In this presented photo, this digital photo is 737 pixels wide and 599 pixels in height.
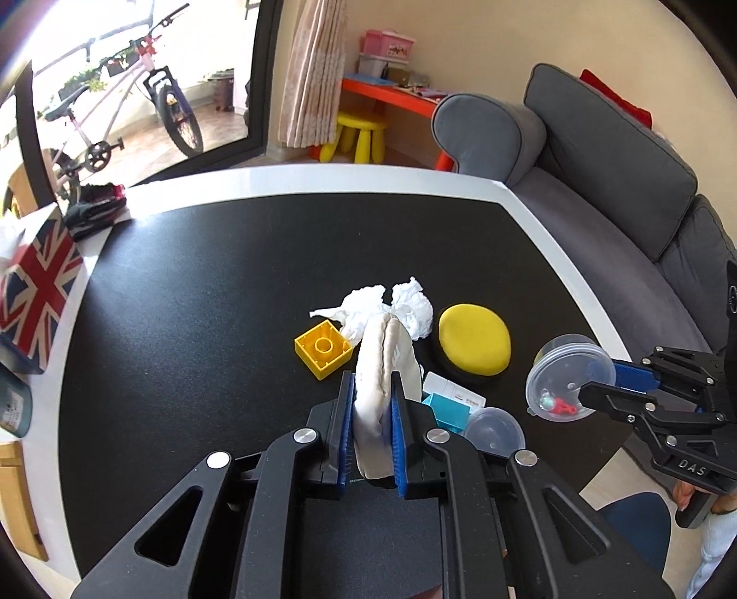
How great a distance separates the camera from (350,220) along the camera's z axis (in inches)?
13.11

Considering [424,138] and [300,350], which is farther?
[424,138]

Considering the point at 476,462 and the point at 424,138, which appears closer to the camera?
the point at 476,462

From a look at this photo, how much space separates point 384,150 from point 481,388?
61.92 inches

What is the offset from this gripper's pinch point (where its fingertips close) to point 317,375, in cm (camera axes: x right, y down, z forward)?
(-4.0, 1.1, 7.3)

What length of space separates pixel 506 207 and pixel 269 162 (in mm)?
1225

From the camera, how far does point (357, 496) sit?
0.165 metres

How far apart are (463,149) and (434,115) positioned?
0.110 metres

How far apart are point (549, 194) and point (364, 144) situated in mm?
872

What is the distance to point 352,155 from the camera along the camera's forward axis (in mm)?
1298

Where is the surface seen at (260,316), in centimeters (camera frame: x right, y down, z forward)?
(-9.7, 0.3, 23.2)

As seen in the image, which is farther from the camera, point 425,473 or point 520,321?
point 520,321

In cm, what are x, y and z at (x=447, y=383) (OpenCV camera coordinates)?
(6.1, 5.7, 21.9)

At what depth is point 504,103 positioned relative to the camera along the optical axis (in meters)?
0.455

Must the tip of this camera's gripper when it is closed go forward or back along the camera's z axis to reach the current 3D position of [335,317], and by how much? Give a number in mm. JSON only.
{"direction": "forward", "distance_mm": 94}

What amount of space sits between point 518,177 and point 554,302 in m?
0.441

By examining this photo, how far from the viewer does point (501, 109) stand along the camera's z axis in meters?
0.439

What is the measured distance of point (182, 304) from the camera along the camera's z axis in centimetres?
22.1

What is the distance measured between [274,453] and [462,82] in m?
1.594

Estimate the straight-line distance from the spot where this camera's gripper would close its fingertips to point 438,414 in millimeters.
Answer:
75

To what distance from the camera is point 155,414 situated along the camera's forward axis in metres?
0.161

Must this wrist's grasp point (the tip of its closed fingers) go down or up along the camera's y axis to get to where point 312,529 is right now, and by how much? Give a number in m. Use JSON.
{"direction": "down", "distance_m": 0.108}

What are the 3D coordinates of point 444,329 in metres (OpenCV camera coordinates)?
(0.060, 0.013, 0.229)

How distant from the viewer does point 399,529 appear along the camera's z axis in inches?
6.07

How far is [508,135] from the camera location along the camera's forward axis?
462 millimetres

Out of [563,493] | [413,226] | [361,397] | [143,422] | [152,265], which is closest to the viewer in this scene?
[563,493]

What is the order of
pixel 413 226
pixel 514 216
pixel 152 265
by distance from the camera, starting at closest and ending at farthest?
pixel 152 265 → pixel 413 226 → pixel 514 216
